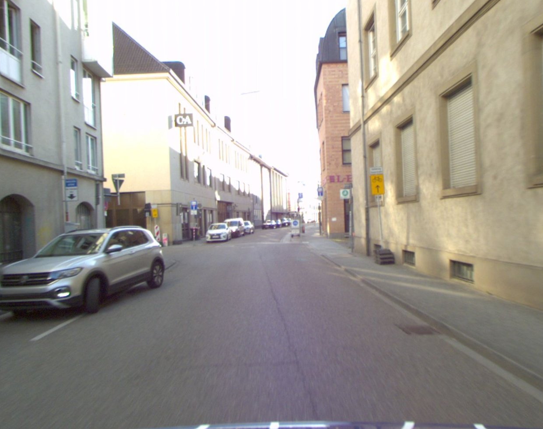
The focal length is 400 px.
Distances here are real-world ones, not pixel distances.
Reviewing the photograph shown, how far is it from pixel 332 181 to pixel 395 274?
1855 cm

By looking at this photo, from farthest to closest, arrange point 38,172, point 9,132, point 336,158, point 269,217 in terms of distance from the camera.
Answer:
point 269,217 → point 336,158 → point 38,172 → point 9,132

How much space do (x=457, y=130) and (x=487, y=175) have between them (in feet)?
5.44

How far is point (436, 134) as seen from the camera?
873cm

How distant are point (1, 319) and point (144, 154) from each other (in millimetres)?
23357

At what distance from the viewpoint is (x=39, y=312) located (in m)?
6.62

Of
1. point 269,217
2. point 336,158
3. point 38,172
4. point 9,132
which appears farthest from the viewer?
point 269,217

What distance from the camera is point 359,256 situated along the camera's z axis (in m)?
15.1

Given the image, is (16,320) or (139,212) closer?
(16,320)

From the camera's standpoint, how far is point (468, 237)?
24.8 ft

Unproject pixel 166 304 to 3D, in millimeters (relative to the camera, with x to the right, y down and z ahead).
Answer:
(-2221, 1910, 8434)

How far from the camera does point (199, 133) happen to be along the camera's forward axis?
124ft

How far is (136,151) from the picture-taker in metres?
28.8

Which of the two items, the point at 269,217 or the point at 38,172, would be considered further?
the point at 269,217

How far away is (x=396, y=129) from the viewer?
11.4 m

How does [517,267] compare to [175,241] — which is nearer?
[517,267]

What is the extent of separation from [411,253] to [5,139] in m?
11.2

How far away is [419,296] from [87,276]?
6.26 m

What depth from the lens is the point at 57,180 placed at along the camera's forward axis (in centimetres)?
1313

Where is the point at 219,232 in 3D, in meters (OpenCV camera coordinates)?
(-3.98, 1.40, 30.75)

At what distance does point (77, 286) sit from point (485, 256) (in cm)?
716

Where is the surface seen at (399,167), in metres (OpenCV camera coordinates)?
(3.71, -1.34, 11.49)

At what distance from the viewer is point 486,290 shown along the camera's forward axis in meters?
6.90
